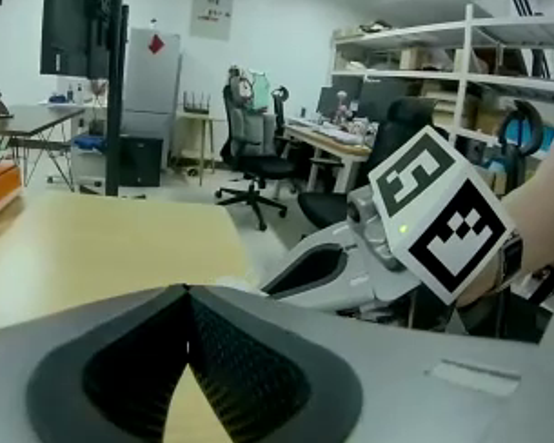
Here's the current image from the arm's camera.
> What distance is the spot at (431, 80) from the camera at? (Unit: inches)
I'd estimate 91.4 inches.
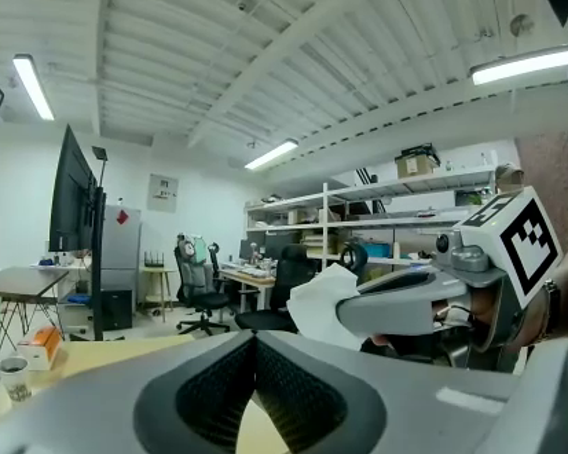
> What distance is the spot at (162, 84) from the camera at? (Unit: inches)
I'd estimate 74.3 inches.
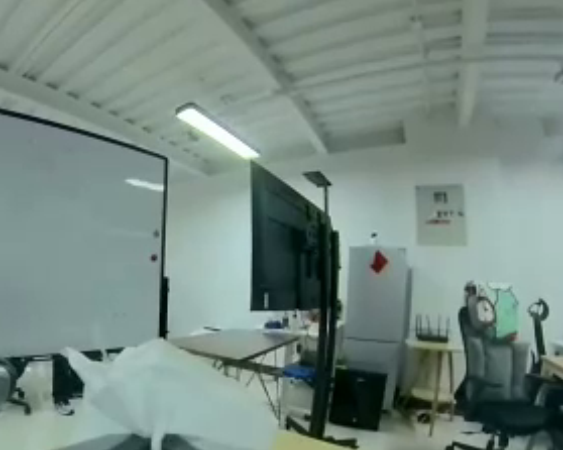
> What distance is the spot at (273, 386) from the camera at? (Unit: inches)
I'd estimate 120.4 inches.
